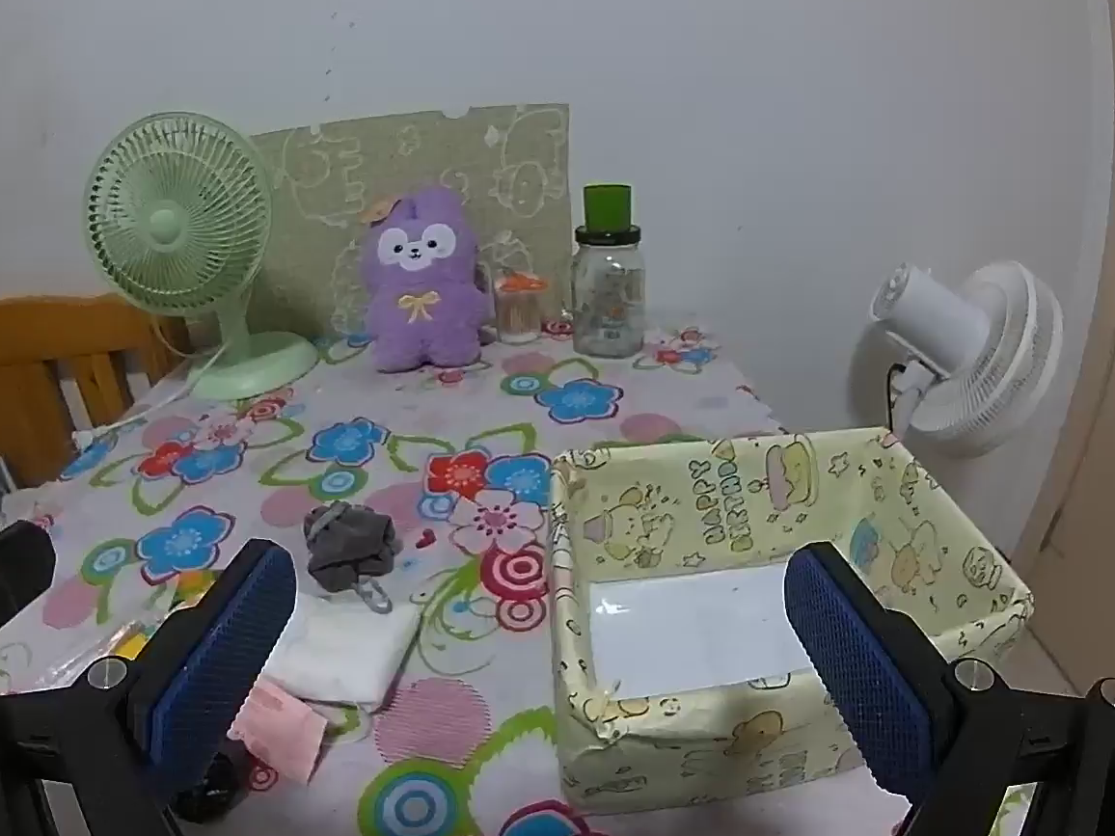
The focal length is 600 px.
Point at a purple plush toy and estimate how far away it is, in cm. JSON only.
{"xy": [426, 310], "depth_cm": 63.5}
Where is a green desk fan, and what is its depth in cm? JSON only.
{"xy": [175, 210], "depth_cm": 47.9}
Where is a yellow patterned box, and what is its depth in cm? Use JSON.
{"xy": [663, 510], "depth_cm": 30.6}
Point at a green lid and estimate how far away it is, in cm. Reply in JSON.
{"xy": [609, 202], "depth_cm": 60.1}
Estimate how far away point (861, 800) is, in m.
0.188
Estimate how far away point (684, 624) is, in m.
0.300
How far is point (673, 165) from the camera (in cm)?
71.5
